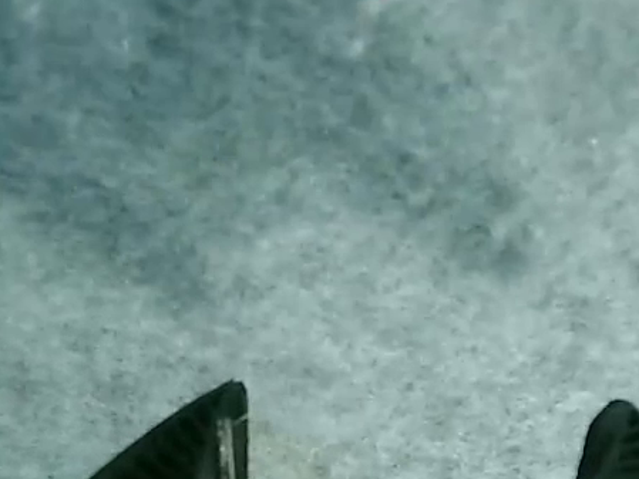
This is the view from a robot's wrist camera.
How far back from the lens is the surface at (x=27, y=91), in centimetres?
11.4
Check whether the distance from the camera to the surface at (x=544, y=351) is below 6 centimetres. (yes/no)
No.
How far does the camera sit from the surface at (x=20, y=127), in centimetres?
11.7
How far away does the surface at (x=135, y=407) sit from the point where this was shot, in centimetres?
14.7
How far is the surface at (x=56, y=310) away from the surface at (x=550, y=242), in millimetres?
103
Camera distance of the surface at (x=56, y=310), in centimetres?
13.5
